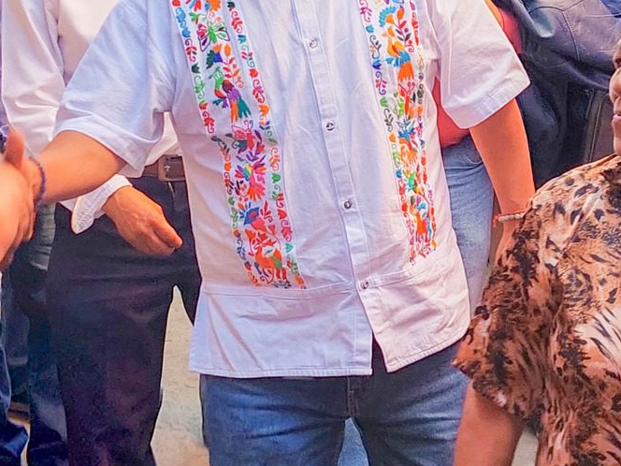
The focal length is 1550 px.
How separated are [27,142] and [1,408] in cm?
117

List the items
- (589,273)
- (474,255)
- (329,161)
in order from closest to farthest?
(589,273), (329,161), (474,255)

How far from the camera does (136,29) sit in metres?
3.05

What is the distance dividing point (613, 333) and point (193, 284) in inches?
69.2

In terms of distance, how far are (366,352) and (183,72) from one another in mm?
645

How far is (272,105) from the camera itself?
298cm

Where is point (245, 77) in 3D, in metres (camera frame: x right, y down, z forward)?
(-0.13, -0.30, 2.98)

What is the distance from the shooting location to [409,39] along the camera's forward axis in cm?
309

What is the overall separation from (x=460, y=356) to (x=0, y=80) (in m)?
1.94

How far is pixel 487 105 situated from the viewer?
3171 mm

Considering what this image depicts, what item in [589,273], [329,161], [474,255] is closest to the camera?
[589,273]

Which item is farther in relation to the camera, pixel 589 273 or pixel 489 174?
pixel 489 174

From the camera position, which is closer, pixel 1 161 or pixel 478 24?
pixel 1 161

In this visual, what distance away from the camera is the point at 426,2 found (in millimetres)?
3167

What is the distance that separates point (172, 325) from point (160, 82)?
4818mm

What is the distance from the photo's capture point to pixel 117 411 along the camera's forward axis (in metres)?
3.92

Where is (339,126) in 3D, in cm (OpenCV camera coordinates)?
(6, -20, 298)

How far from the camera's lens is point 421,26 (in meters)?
3.15

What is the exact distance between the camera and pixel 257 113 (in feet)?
9.77

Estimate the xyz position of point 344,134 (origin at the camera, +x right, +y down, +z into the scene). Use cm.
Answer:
(6, -19, 299)

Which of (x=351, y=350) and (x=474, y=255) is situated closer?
(x=351, y=350)

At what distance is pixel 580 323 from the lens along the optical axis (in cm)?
242

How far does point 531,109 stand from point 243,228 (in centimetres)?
127
